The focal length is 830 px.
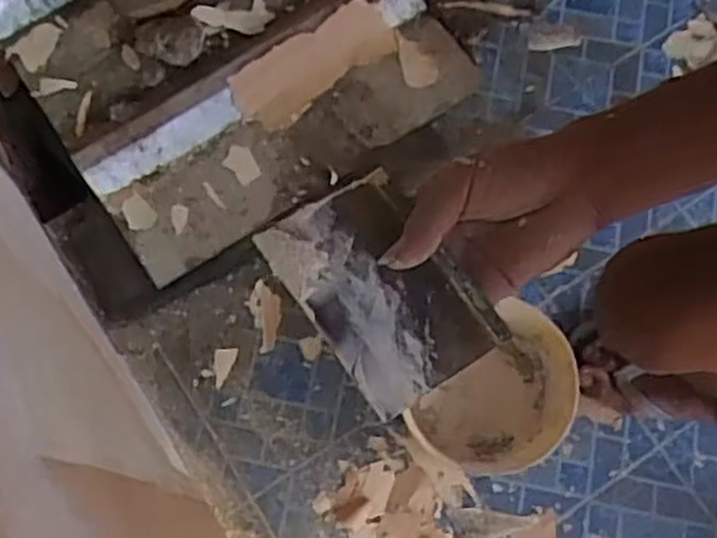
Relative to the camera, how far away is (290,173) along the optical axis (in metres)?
1.003

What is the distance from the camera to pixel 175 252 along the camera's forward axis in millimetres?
965

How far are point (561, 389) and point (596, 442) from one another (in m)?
0.082

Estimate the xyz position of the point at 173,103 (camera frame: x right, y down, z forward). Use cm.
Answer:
(-22.2, -19.8, 99.7)

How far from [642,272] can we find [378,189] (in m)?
0.192

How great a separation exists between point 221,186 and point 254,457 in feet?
1.046

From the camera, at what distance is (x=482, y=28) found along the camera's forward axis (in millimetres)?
1097

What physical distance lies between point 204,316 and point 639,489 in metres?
0.520

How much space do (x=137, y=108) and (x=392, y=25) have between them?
33.9cm

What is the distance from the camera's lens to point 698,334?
0.519 metres

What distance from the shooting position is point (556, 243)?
1.463ft

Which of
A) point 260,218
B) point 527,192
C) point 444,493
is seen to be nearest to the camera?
point 527,192

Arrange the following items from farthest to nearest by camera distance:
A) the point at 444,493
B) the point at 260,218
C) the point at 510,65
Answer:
the point at 510,65 > the point at 260,218 > the point at 444,493

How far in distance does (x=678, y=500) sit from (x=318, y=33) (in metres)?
0.691

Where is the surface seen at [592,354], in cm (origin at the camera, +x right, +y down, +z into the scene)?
(26.2, 9.6, 93.0)

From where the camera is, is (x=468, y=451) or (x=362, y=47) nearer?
(x=468, y=451)

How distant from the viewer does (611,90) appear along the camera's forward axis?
1087 mm

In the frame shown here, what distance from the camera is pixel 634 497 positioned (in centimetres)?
90.8

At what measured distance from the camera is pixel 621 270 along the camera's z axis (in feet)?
1.783

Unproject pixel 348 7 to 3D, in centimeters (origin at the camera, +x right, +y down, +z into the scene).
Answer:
(-1.2, -32.9, 104.8)

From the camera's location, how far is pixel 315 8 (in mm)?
1049

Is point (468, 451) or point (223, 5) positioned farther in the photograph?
point (223, 5)

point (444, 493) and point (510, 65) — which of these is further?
point (510, 65)
